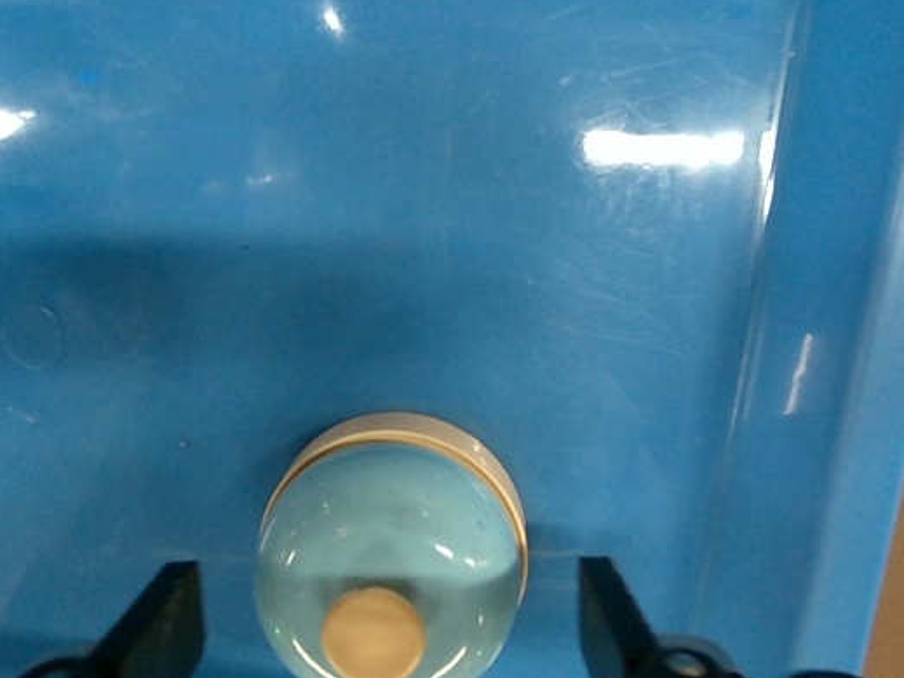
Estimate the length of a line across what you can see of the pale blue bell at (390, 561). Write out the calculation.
Real size ≈ 5.8 cm
Edge pixels: (258, 545), (527, 579)
Size in the image = √((527 - 258)² + (579 - 545)²) = 271 px
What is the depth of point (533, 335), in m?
0.16
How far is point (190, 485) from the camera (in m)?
0.17
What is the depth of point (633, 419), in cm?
16.0
